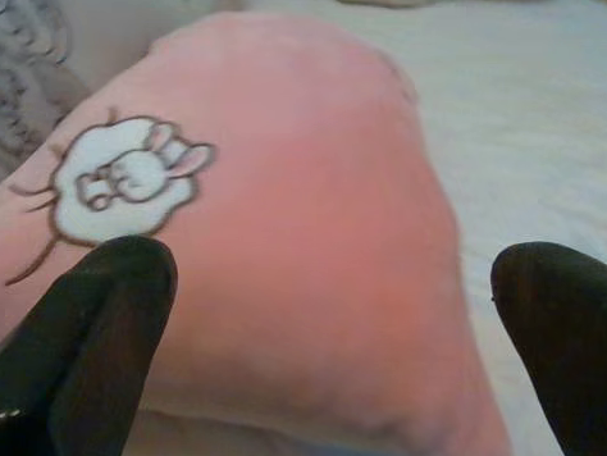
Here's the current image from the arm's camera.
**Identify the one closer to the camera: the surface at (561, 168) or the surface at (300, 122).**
the surface at (300, 122)

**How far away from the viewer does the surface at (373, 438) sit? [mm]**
211 millimetres

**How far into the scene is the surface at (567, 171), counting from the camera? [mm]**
482 millimetres

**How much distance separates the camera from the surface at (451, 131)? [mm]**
552 millimetres

